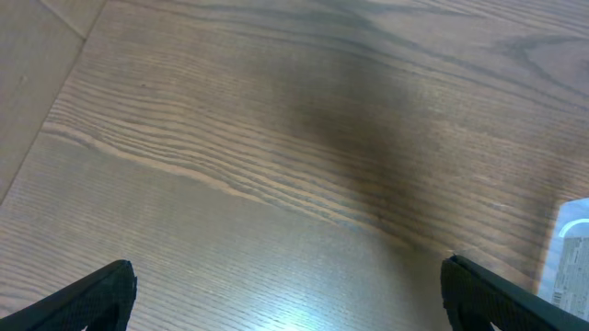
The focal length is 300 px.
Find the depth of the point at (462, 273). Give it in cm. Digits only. 8.4
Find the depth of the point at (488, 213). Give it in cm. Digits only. 30.7
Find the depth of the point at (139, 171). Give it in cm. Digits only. 34.3
